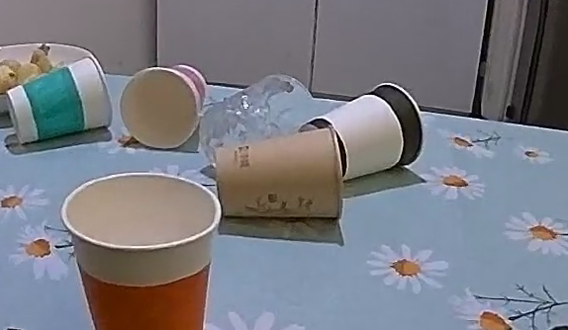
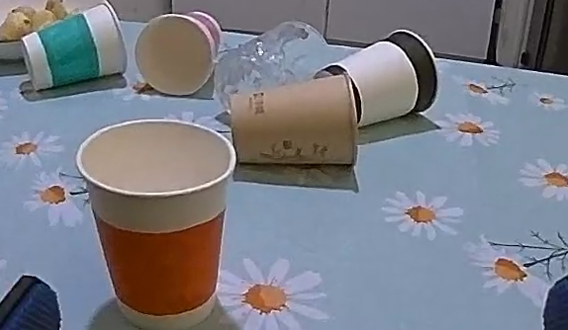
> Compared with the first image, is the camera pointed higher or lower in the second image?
lower
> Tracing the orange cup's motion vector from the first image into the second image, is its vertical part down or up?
up
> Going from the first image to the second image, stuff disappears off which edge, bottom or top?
top
